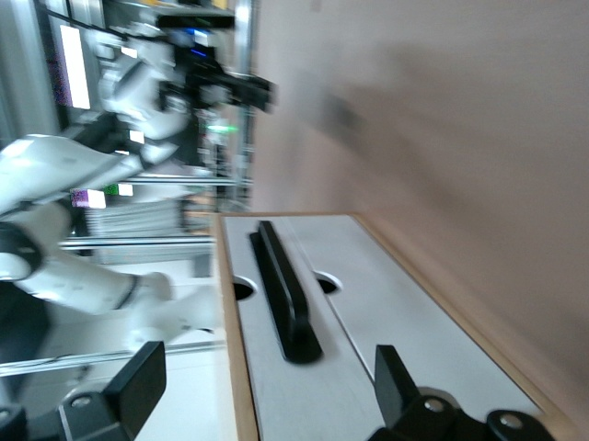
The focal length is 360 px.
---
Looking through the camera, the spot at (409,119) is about 15.2 inches away.
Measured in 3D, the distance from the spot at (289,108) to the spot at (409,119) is 20.7 inches.
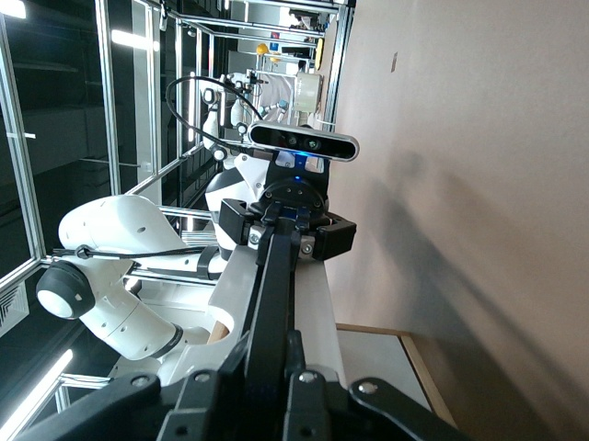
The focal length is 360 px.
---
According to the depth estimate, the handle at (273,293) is 6.9 inches from the camera.
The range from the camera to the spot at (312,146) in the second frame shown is 13.0 inches.
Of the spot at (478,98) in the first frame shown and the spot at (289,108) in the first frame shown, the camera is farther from the spot at (289,108) in the first frame shown.
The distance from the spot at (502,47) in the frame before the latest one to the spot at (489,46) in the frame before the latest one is 0.6 inches.
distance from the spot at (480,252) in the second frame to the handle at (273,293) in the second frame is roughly 7.0 inches
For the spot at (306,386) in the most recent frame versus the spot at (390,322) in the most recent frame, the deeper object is the spot at (390,322) in the most recent frame.
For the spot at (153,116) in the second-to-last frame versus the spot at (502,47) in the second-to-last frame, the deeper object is the spot at (153,116) in the second-to-last frame.
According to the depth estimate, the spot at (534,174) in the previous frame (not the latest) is 9.6 inches from the camera.
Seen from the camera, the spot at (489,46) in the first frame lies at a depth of 11.0 inches.
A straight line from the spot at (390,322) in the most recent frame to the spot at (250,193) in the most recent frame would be 9.7 inches long.
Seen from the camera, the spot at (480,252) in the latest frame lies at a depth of 10.6 inches.
